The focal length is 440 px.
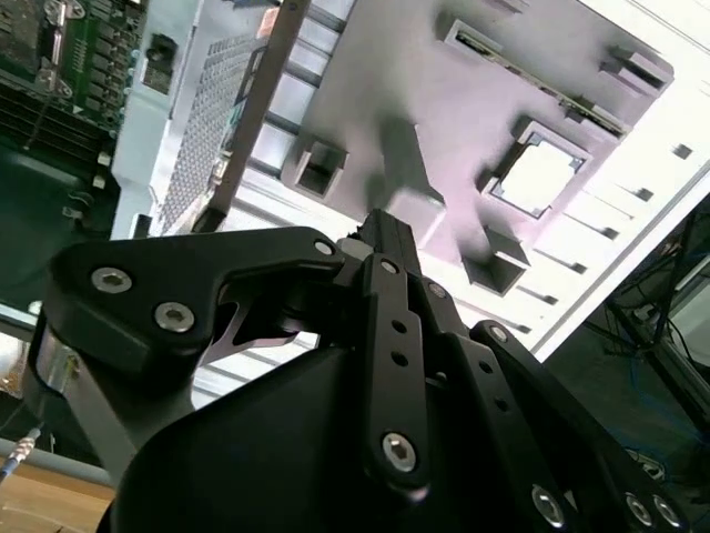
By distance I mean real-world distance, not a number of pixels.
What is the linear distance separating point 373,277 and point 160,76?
0.115 m

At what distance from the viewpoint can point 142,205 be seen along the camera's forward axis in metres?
0.203

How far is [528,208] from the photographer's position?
34.1cm

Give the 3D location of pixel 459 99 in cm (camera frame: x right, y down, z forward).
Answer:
(7.6, -11.7, 31.4)

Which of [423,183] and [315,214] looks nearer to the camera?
[423,183]

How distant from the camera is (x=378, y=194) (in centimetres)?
35.5

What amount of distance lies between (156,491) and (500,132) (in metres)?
0.329

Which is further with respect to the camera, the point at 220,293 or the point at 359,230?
the point at 359,230

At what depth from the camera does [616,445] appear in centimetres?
9.4

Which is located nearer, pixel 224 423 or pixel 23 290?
pixel 224 423

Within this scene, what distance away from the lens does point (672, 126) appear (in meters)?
0.324

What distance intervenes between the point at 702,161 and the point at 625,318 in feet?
3.274

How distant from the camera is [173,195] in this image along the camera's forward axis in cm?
22.6

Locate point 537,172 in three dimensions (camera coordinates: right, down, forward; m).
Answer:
(0.136, -0.067, 0.325)

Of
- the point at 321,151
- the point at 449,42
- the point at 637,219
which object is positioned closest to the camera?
the point at 449,42

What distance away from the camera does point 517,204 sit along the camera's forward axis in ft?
1.116

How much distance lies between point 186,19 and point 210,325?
0.404ft

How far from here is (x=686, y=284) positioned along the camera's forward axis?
1.200m

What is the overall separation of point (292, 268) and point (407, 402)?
4.4 centimetres

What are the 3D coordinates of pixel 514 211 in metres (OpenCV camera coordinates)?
(0.131, -0.042, 0.358)

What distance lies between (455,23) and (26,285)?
29.0 cm

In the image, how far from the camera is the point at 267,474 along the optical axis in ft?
0.198

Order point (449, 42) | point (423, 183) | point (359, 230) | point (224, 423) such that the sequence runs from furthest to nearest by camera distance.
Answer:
point (449, 42) > point (423, 183) > point (359, 230) > point (224, 423)
